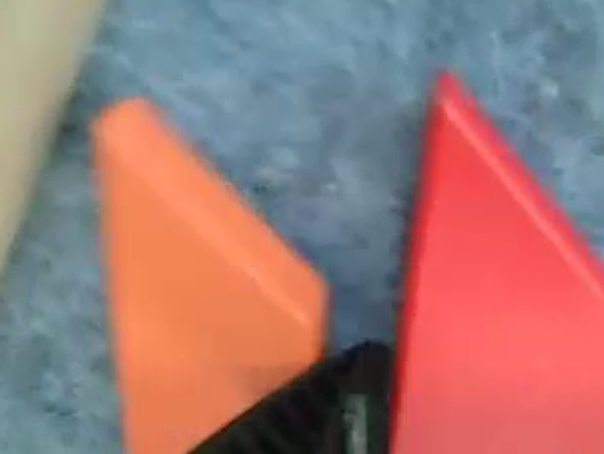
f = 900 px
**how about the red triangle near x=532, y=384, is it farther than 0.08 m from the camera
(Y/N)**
Y.

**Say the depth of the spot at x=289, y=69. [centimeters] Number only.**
10.6

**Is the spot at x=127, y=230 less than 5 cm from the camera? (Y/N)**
N.

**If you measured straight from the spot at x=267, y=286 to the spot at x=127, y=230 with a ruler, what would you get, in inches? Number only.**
0.7

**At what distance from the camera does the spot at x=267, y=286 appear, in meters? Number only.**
0.110

